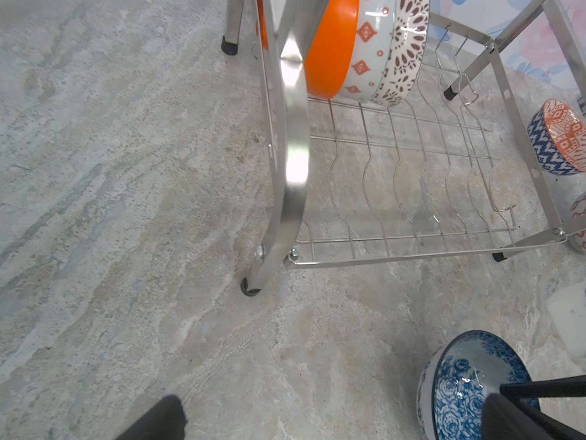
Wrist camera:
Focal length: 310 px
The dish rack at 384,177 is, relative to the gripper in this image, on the right.
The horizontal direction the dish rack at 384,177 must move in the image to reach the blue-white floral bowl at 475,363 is right.
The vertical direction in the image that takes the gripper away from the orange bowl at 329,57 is down.
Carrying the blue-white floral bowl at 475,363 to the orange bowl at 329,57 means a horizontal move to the left in the frame.
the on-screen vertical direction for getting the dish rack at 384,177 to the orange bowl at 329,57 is up
